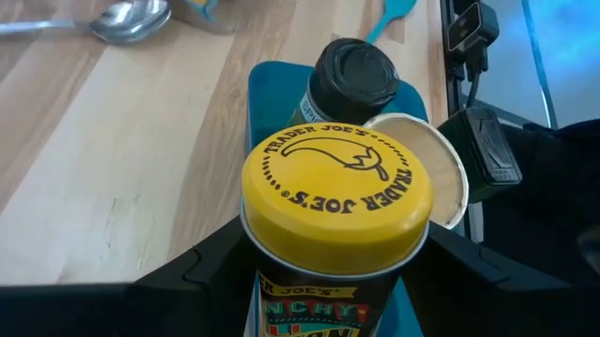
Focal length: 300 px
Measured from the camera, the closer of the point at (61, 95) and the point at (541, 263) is the point at (61, 95).
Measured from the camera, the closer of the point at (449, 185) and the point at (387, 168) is the point at (387, 168).
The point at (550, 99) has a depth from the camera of 1998 mm.
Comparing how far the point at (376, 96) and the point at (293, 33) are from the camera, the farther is the point at (293, 33).
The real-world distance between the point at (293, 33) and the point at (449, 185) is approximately 231 mm.
